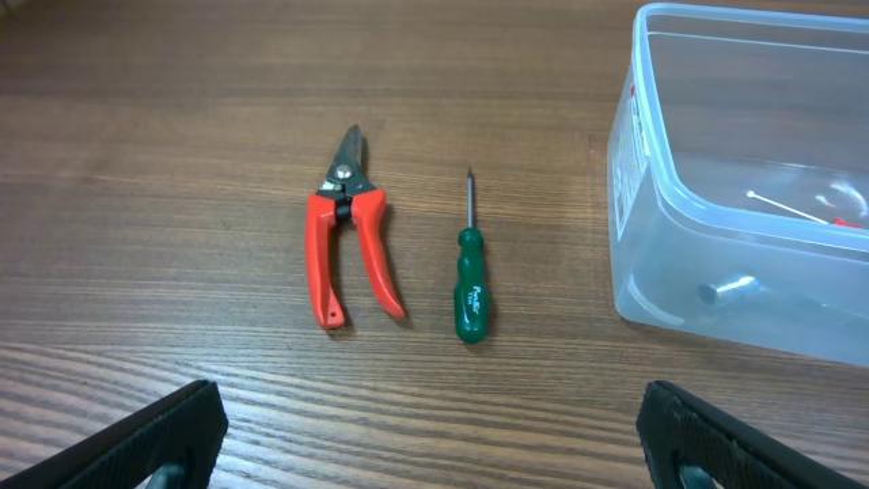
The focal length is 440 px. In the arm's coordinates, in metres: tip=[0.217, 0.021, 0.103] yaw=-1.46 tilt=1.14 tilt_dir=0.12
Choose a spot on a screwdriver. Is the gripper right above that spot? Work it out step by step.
Screwdriver: at (471, 291)
Where the gripper would land: below the image
Error right in the image ≈ 0.020 m
Error up in the image ≈ 0.095 m
Image right, in the arm's axes = (cos(yaw), sin(yaw)) = (cos(-1.46), sin(-1.46)) = (0.111, -0.994)
Image up, in the arm's axes = (-sin(yaw), cos(yaw)) = (0.994, 0.111)
Move = error right · image right + error up · image up = 0.020 · (0.111, -0.994) + 0.095 · (0.994, 0.111) = (0.097, -0.009) m
New position = tip + move = (0.217, 0.021) + (0.097, -0.009) = (0.314, 0.012) m
Distance to move = √(0.097² + (-0.009)²) = 0.097 m
Lined up (within 0.02 m)? 0.097 ≥ 0.02, so no
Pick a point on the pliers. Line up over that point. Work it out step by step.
Pliers: at (348, 198)
Where the gripper would land: below the image
Error right in the image ≈ -0.058 m
Error up in the image ≈ 0.170 m
Image right, in the arm's axes = (cos(yaw), sin(yaw)) = (cos(-1.46), sin(-1.46)) = (0.111, -0.994)
Image up, in the arm's axes = (-sin(yaw), cos(yaw)) = (0.994, 0.111)
Move = error right · image right + error up · image up = -0.058 · (0.111, -0.994) + 0.170 · (0.994, 0.111) = (0.163, 0.077) m
New position = tip + move = (0.217, 0.021) + (0.163, 0.077) = (0.380, 0.098) m
Distance to move = √(0.163² + 0.077²) = 0.180 m
Lined up to begin with (within 0.02 m)? 0.180 ≥ 0.02, so no
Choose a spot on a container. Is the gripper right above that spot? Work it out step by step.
Container: at (740, 135)
Where the gripper would land: below the image
Error right in the image ≈ 0.217 m
Error up in the image ≈ 0.226 m
Image right, in the arm's axes = (cos(yaw), sin(yaw)) = (cos(-1.46), sin(-1.46)) = (0.111, -0.994)
Image up, in the arm's axes = (-sin(yaw), cos(yaw)) = (0.994, 0.111)
Move = error right · image right + error up · image up = 0.217 · (0.111, -0.994) + 0.226 · (0.994, 0.111) = (0.249, -0.191) m
New position = tip + move = (0.217, 0.021) + (0.249, -0.191) = (0.466, -0.170) m
Distance to move = √(0.249² + (-0.191)²) = 0.314 m
Lined up (within 0.02 m)? 0.314 ≥ 0.02, so no
